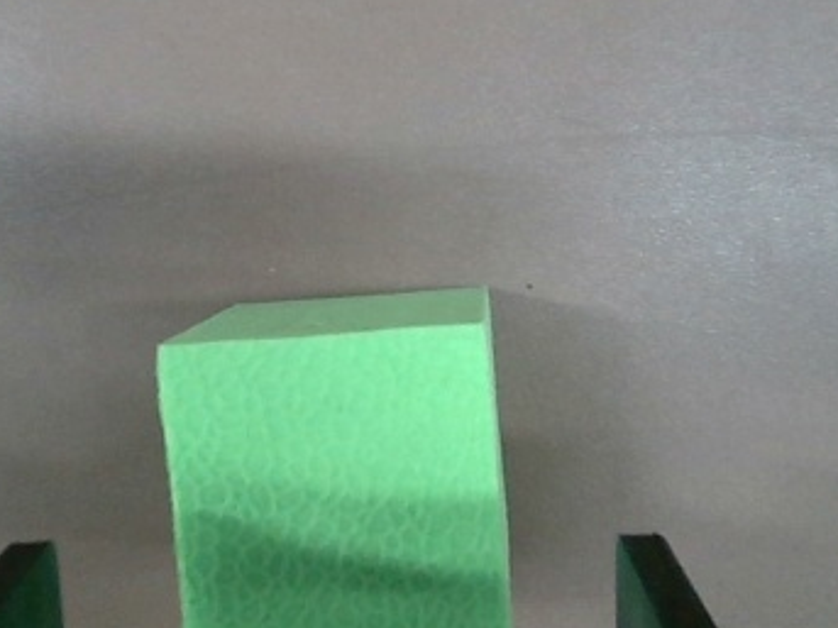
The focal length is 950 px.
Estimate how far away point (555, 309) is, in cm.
22.0
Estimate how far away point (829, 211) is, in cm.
21.7
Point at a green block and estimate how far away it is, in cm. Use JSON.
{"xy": [331, 423], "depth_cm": 16.3}
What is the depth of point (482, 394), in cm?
16.1
